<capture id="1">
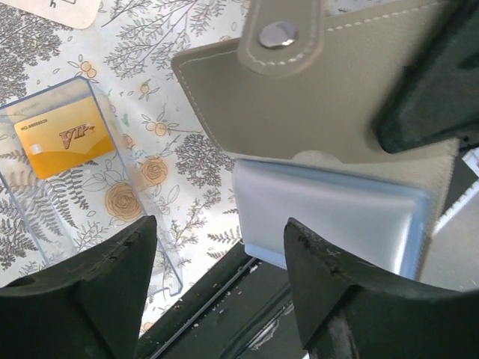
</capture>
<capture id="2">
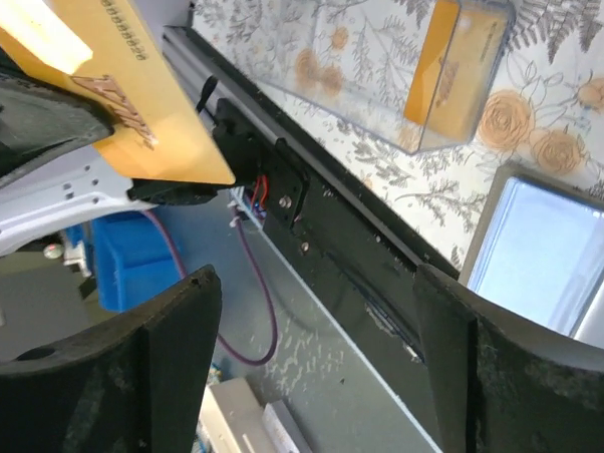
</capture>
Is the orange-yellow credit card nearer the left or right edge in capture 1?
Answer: left
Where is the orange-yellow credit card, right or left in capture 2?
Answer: right
